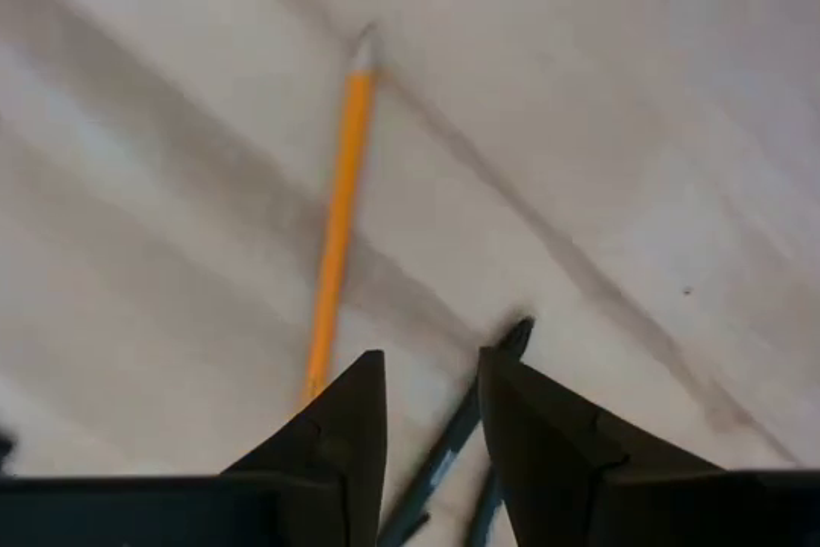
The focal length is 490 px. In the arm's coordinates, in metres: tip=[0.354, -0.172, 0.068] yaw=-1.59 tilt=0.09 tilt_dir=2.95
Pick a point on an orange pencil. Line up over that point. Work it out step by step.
Orange pencil: pixel (334, 245)
Where the gripper would land: (414, 243)
Gap right in the picture ≈ -0.028 m
Gap up in the picture ≈ 0.000 m
Picture right, in the arm's axes = (cos(yaw), sin(yaw)) = (cos(-1.59), sin(-1.59)) = (-0.019, -1.000)
Picture up, in the arm's axes = (-sin(yaw), cos(yaw)) = (1.000, -0.019)
Move = gap right · picture right + gap up · picture up = -0.028 · (-0.019, -1.000) + 0.000 · (1.000, -0.019) = (0.001, 0.028) m
New position = tip + move = (0.354, -0.172) + (0.001, 0.028) = (0.355, -0.144) m
Distance to move = √(0.001² + 0.028²) = 0.028 m
Lined up before the move (within 0.02 m)? 0.028 ≥ 0.02, so no
